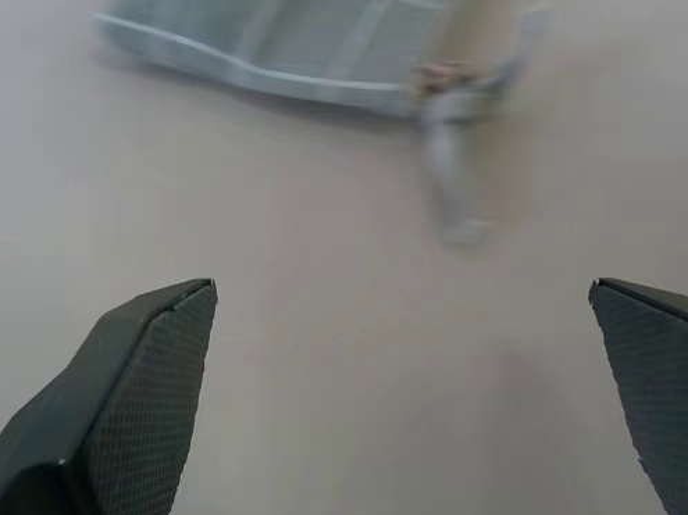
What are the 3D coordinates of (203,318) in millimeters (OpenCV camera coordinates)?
(-24, 11, 96)

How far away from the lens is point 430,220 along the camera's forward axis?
136mm

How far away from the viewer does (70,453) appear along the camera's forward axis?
5.7cm

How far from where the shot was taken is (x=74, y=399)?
0.062 metres

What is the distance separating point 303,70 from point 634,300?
0.120m

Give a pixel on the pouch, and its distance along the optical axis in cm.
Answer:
[300,6], 18.8 cm

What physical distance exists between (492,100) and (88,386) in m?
0.126

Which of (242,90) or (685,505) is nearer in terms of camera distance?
(685,505)

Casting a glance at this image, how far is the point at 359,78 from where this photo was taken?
164mm

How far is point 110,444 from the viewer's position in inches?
2.44

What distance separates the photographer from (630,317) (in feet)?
0.292

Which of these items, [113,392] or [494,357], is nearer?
[113,392]

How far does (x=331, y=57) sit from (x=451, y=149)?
0.180 ft

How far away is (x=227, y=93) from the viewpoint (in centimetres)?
17.3

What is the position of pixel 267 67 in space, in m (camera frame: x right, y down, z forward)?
(-0.024, -0.060, 0.174)

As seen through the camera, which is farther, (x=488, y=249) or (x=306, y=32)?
(x=306, y=32)

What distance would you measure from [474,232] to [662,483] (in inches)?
2.63

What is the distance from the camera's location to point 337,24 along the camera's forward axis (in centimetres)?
18.0
